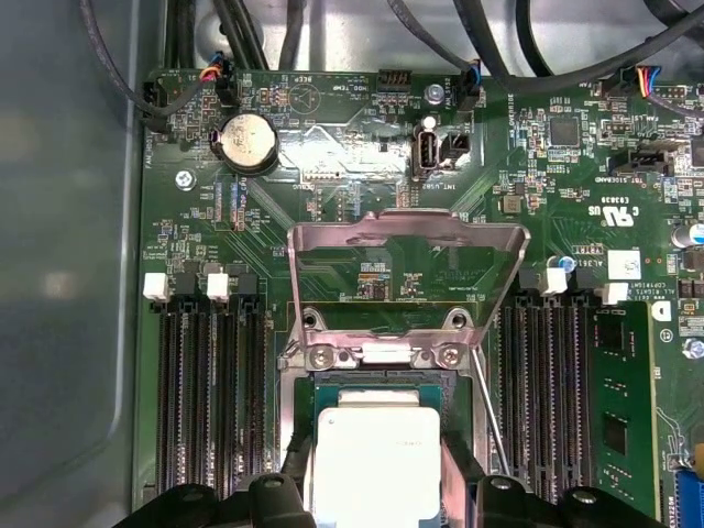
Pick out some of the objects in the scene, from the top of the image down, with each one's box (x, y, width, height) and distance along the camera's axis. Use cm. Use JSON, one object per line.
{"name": "black cable", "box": [515, 0, 38, 77], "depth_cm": 17.8}
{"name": "black cable", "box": [79, 0, 126, 118], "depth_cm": 12.7}
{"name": "black cable", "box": [387, 0, 85, 70], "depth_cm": 12.3}
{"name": "black cable", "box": [278, 0, 27, 70], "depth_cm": 18.4}
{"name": "black cable", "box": [453, 0, 251, 95], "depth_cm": 12.6}
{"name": "black cable", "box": [213, 0, 39, 69], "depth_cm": 17.7}
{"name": "black cable", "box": [231, 0, 39, 70], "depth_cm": 17.7}
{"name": "black cable", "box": [177, 0, 18, 69], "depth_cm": 18.1}
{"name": "green motherboard", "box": [133, 72, 571, 455], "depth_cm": 15.9}
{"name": "metal screw", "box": [425, 84, 19, 22], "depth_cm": 16.9}
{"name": "metal screw", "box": [175, 170, 22, 21], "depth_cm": 16.3}
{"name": "silver capacitor", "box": [671, 223, 33, 26], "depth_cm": 16.5}
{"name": "black memory slot", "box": [239, 296, 27, 179], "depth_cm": 15.8}
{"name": "black memory slot", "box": [210, 302, 29, 197], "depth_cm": 15.7}
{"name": "black memory slot", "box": [156, 314, 24, 180], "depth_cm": 15.5}
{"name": "metal screw", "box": [683, 339, 21, 21], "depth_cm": 16.7}
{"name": "metal screw", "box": [441, 349, 19, 17], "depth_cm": 16.0}
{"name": "metal screw", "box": [491, 477, 21, 14], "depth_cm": 10.4}
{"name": "metal screw", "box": [572, 490, 24, 15], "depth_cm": 10.2}

